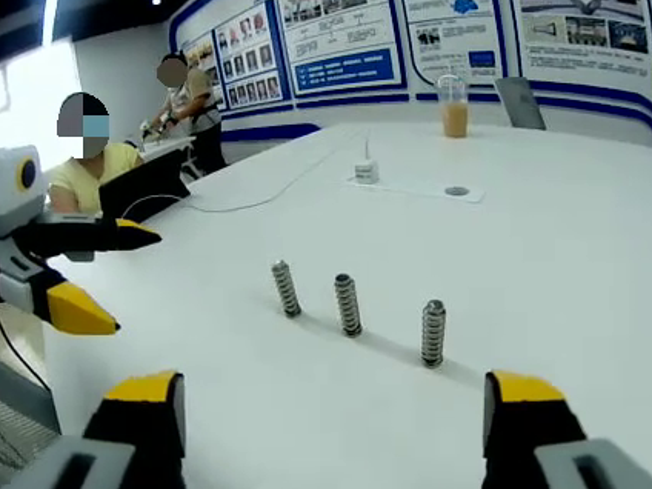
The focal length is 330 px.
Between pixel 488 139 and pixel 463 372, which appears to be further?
pixel 488 139

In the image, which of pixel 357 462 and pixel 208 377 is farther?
pixel 208 377

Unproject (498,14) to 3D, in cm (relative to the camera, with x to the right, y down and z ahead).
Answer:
(107.1, -141.4, 141.6)

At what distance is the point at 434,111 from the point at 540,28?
39.82 inches

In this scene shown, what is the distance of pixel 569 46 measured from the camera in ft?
4.051

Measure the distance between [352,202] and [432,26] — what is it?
1977 millimetres

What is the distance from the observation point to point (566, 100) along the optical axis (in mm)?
1439

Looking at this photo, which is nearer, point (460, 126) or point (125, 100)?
point (460, 126)

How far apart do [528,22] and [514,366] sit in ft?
6.932

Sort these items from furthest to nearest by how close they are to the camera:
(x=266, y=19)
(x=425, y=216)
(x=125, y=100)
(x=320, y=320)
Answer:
(x=125, y=100) → (x=266, y=19) → (x=425, y=216) → (x=320, y=320)

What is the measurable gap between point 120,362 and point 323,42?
9.115 feet

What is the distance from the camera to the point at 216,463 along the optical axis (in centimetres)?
17.5

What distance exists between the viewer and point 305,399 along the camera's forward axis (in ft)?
0.719

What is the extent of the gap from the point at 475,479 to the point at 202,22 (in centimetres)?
451.6

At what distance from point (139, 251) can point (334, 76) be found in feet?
8.135

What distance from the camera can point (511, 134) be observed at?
78.9cm

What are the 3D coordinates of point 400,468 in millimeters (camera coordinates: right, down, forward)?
(43, 137, 158)

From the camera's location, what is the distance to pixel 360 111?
251.8cm

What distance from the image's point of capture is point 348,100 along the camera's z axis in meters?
2.532

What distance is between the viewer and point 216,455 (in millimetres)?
181

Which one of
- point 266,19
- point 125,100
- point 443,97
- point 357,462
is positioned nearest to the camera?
point 357,462

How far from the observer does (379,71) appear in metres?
2.206

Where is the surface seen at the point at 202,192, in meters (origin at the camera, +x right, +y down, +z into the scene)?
(-0.301, -0.122, 0.739)
